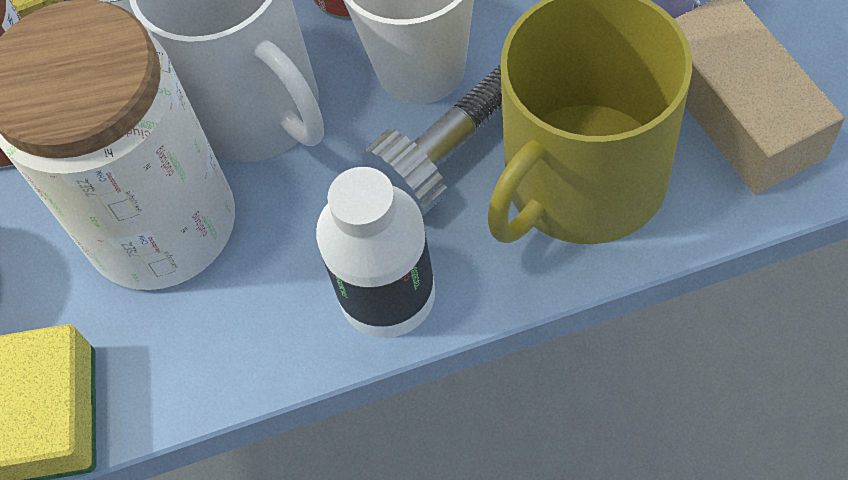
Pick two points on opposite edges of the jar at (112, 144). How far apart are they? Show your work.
Physical span ≈ 8.2 cm
Endpoints: (30, 184), (191, 107)
Span in pixels = sqrt((191 - 30)^2 + (184 - 107)^2) = 178 px
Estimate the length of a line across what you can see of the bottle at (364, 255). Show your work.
Physical span ≈ 5.0 cm
Endpoints: (326, 268), (425, 235)
Span in pixels = sqrt((425 - 326)^2 + (268 - 235)^2) = 104 px
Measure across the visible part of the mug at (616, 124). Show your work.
Physical span ≈ 8.5 cm
Endpoints: (503, 115), (679, 130)
Span in pixels = sqrt((679 - 503)^2 + (130 - 115)^2) = 177 px
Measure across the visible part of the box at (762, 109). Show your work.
Physical span ≈ 10.6 cm
Endpoints: (687, 13), (808, 167)
Span in pixels = sqrt((808 - 687)^2 + (167 - 13)^2) = 196 px
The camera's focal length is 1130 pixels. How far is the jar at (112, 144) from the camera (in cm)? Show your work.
Depth = focal length * physical span / span in pixels = 1130 * 8.2 / 178 = 52.1 cm
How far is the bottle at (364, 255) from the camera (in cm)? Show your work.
Depth = focal length * physical span / span in pixels = 1130 * 5.0 / 104 = 54.3 cm
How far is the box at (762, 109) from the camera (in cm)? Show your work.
Depth = focal length * physical span / span in pixels = 1130 * 10.6 / 196 = 61.1 cm
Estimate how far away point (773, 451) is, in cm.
135.6
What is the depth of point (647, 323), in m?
1.445
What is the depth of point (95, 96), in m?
0.495
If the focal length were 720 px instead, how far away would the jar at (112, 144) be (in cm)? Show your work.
Depth = focal length * physical span / span in pixels = 720 * 8.2 / 178 = 33.2 cm
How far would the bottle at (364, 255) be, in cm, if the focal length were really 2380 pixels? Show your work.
Depth = focal length * physical span / span in pixels = 2380 * 5.0 / 104 = 114.4 cm
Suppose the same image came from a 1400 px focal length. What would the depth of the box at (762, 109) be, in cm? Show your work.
Depth = focal length * physical span / span in pixels = 1400 * 10.6 / 196 = 75.7 cm
